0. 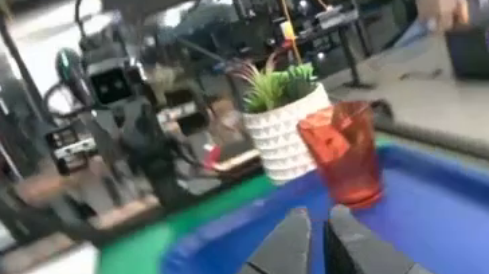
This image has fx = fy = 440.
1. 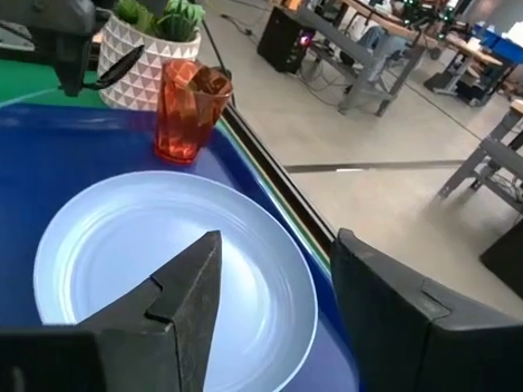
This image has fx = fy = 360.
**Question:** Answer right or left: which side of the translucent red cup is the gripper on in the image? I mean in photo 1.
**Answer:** right

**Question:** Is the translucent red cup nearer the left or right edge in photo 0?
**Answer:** right

